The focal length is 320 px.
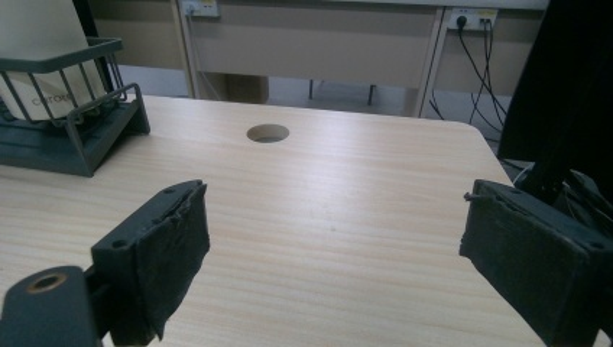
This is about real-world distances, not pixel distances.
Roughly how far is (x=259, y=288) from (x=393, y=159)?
0.198m

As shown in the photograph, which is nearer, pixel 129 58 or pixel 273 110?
pixel 273 110

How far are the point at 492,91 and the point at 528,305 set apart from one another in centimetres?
165.4

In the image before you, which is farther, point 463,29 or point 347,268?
point 463,29

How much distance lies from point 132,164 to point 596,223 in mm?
1449

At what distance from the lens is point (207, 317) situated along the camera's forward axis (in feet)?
0.576

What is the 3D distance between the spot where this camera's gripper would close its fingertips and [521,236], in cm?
5.8

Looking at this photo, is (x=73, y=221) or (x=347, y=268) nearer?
(x=347, y=268)

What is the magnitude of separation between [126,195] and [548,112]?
4.476 feet

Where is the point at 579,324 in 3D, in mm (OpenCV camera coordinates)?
(56, 31, 65)

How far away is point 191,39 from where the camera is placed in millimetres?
1575

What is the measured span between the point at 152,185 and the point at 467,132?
1.169 feet

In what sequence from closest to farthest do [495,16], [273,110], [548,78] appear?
[273,110]
[548,78]
[495,16]

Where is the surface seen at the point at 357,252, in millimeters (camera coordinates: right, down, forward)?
(36, 55, 219)

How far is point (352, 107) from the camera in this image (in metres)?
2.147

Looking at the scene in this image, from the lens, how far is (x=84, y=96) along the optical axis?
28.8 centimetres

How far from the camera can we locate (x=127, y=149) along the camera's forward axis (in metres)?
0.332

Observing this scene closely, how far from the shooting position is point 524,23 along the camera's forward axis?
50.52 inches

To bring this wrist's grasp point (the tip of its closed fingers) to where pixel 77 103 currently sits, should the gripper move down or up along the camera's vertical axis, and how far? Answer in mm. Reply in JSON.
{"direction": "up", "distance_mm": 70}

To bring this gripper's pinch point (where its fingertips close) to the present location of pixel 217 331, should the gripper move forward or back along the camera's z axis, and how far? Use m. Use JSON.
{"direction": "forward", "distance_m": 0.057}

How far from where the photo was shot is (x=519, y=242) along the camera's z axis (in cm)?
7.6

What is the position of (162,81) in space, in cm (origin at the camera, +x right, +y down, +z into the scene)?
(-106.6, -68.4, 233.1)

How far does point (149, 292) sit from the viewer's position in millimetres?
64

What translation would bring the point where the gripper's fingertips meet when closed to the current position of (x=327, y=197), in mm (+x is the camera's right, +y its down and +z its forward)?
(10, 14, 158)

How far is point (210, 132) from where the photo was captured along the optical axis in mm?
370

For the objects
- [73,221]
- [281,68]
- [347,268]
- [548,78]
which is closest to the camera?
[347,268]

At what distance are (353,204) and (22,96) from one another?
294 mm
